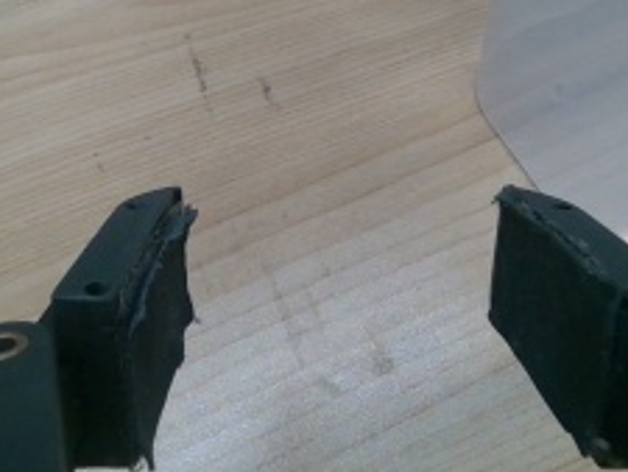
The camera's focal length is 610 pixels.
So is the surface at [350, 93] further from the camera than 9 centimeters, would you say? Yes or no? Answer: Yes.
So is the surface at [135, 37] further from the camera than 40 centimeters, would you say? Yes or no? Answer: No.
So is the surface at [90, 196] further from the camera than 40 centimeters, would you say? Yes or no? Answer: No.
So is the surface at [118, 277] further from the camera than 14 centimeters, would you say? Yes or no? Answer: No.
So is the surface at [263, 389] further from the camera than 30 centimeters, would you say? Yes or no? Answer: No.
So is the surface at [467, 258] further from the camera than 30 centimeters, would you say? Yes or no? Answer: No.
